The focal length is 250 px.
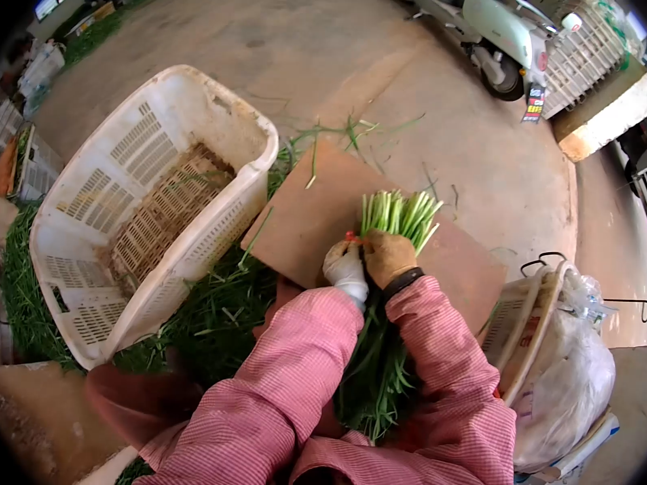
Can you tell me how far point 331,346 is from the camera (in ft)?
0.958

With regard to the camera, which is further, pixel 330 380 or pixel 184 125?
pixel 184 125

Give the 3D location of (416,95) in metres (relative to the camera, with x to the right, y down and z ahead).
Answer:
(0.443, -0.715, 0.987)

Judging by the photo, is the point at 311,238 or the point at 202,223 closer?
the point at 202,223

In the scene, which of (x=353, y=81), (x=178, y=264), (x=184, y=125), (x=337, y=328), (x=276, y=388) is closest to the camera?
(x=276, y=388)

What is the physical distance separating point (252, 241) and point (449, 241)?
422mm

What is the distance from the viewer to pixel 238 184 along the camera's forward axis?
418mm

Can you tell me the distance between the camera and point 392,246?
32.8cm

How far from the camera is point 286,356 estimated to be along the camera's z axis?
0.289 meters

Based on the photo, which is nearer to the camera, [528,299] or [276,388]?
[276,388]

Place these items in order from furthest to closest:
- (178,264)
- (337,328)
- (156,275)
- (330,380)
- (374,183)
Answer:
(374,183) → (178,264) → (156,275) → (337,328) → (330,380)

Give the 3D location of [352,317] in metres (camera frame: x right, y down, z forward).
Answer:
(0.039, 0.102, 0.327)

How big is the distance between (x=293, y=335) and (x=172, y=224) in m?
0.653

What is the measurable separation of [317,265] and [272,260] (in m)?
0.086

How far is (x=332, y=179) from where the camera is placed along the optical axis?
20.10 inches

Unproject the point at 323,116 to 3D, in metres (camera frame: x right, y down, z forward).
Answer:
(-0.003, -0.503, 0.899)

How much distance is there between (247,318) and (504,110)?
6.176 feet

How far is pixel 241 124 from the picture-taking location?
1.648 feet

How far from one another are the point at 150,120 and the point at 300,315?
2.333ft

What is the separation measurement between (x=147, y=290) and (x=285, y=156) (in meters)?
0.619

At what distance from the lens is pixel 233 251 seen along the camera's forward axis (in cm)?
70.6

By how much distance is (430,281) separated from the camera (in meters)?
0.306

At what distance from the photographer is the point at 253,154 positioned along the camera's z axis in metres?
0.585
